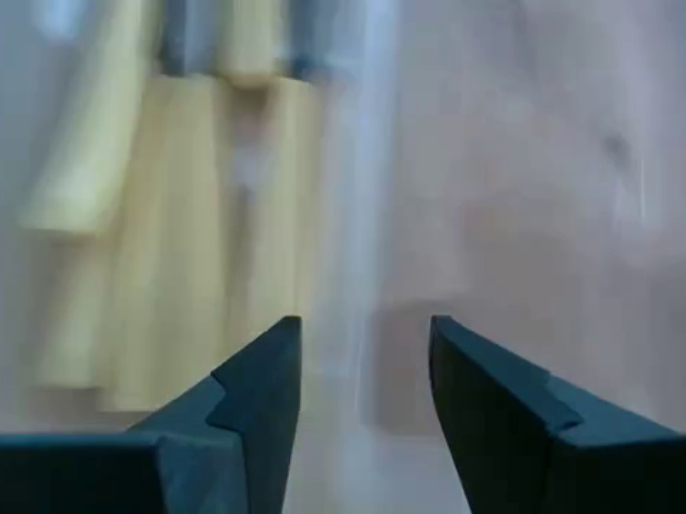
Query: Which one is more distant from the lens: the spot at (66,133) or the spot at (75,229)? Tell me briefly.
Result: The spot at (66,133) is more distant.
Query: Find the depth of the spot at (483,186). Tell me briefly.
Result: Roughly 165 millimeters from the viewpoint.
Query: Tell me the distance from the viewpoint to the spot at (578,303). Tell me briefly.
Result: 161 millimeters, roughly.
